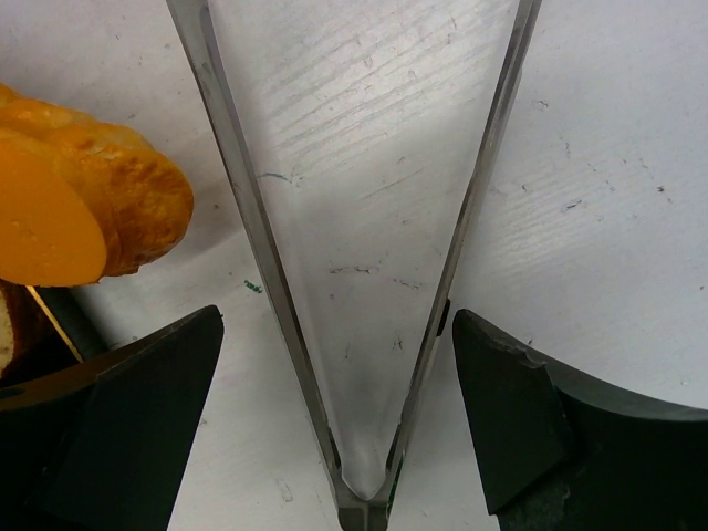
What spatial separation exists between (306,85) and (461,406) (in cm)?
14.0

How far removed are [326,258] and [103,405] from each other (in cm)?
10.0

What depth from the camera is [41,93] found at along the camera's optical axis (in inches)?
6.39

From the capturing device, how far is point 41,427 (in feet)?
0.217

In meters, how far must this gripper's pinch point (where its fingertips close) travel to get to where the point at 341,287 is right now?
0.025

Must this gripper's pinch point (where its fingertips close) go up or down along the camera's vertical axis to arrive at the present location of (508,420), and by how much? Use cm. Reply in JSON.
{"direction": "down", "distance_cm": 1.8}

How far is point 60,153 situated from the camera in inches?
4.02

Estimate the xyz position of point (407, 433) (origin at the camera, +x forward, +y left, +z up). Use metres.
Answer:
(0.189, -0.023, -0.070)

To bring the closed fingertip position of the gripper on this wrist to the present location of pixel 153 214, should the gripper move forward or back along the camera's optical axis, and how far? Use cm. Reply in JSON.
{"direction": "back", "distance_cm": 3.3}

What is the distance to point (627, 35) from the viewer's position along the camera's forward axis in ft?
0.447

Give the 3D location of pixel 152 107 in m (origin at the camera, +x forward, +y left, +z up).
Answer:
(0.160, 0.075, 0.061)

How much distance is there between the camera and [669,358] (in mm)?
165

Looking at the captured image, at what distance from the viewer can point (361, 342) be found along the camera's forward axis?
17.8cm

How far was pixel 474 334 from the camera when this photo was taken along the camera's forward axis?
12.8 centimetres

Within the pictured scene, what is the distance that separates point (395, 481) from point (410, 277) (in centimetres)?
9.8

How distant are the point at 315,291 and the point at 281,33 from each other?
9.4cm

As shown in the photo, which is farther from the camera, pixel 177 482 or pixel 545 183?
pixel 545 183

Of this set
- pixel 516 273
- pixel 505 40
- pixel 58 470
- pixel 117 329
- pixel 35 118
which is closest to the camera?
pixel 58 470

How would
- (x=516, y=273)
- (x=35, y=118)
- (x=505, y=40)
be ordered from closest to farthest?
(x=35, y=118), (x=505, y=40), (x=516, y=273)

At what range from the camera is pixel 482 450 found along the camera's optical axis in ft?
0.388

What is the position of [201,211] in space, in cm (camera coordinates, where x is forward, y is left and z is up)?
(16.9, 5.9, 2.3)

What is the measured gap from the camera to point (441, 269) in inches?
6.51

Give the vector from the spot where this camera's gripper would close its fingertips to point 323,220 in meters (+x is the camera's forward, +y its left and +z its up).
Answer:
(0.016, 0.005, 0.036)

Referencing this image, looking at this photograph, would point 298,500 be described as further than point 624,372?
Yes

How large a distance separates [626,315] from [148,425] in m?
0.164

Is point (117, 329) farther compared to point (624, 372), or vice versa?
point (117, 329)

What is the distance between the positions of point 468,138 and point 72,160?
0.119 meters
